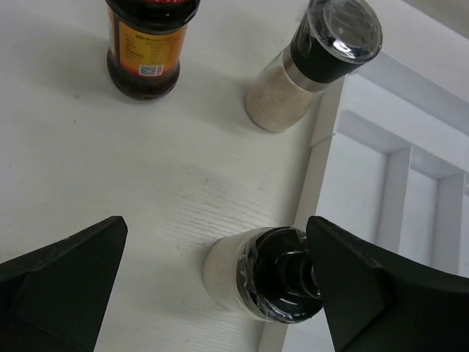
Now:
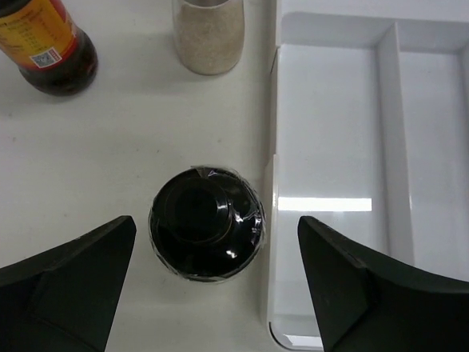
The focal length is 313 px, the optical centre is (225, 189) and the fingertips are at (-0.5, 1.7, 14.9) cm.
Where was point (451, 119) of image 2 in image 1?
[424, 229]
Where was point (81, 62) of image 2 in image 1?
[169, 81]
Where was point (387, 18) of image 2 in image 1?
[408, 141]
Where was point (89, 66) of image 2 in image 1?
[172, 85]
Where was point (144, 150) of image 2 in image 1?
[194, 175]
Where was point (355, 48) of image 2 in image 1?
[376, 151]
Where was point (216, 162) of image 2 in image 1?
[252, 207]
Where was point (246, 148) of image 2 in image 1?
[280, 203]
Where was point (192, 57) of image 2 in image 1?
[263, 113]
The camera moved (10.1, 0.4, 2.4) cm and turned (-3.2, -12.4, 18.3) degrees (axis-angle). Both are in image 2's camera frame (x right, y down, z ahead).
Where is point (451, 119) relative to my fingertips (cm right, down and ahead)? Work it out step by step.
In image 1: (424, 229)
Lens distortion: small
Without the rotation = (424, 229) rotated by (3.2, 12.4, -18.3) degrees = (536, 129)
Disparity in x = 536 - 451 = 85 px
Pixels from centre = 536 - 225 = 311 px
Depth = (focal length * move right - pixels from centre * move ahead) / disparity = (313 * 10.1 - 311 * 2.4) / 85 = (3161.3 - 746.4) / 85 = 2414.9 / 85 = 28.4 cm
Right of the camera ≈ 20.8 cm
Down from the camera ≈ -6.4 cm
Offset = (right, down, depth) - fingertips = (20.8, -6.4, 28.4) - (-0.5, 1.7, 14.9) = (21.3, -8.1, 13.5) cm
Would closing now pinch that exact spot? no
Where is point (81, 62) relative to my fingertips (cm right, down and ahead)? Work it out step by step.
In image 1: (169, 81)
Lens distortion: small
Without the rotation = (169, 81) rotated by (3.2, 12.4, -18.3) degrees = (202, 77)
Disparity in x = 202 - 81 = 121 px
Pixels from centre = 202 - 225 = -23 px
Depth = (focal length * move right - pixels from centre * move ahead) / disparity = (313 * 10.1 - (-23) * 2.4) / 121 = (3161.3 - (-55.2)) / 121 = 3216.5 / 121 = 26.6 cm
Right of the camera = (x - centre x) * depth / focal length = (81 - 225) * 26.6 / 313 = -12.2 cm
Down from the camera = (y - centre y) * depth / focal length = (62 - 189) * 26.6 / 313 = -10.8 cm
Offset = (right, down, depth) - fingertips = (-12.2, -10.8, 26.6) - (-0.5, 1.7, 14.9) = (-11.7, -12.5, 11.7) cm
Would closing now pinch that exact spot? no
